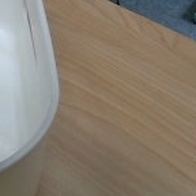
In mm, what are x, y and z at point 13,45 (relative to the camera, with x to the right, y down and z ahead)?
(-75, -46, 251)

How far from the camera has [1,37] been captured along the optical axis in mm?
256

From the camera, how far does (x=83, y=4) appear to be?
1.014 feet

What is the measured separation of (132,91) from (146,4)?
129.2 centimetres

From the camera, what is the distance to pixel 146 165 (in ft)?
0.669

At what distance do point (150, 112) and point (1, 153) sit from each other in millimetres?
114

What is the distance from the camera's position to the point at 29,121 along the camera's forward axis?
0.198 meters

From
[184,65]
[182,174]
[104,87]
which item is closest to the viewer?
[182,174]

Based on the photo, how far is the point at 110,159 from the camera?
7.92 inches

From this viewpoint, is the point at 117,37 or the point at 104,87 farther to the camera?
the point at 117,37

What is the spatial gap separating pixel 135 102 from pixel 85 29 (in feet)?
0.306

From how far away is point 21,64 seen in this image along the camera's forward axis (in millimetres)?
235

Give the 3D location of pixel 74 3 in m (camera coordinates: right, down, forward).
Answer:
(-0.025, -0.099, 0.308)

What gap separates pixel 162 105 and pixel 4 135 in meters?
0.123

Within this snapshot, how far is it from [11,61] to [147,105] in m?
0.116

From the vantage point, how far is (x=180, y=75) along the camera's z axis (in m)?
0.266

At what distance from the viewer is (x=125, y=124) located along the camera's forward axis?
22.2 cm

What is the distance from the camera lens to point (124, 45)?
0.278 meters

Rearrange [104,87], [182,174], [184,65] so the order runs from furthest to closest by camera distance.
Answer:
[184,65]
[104,87]
[182,174]

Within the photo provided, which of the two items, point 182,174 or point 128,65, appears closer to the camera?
point 182,174

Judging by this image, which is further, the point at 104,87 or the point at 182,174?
the point at 104,87

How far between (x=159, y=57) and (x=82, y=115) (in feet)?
0.326

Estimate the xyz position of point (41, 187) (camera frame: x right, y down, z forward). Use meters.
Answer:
(-0.035, 0.055, 0.180)
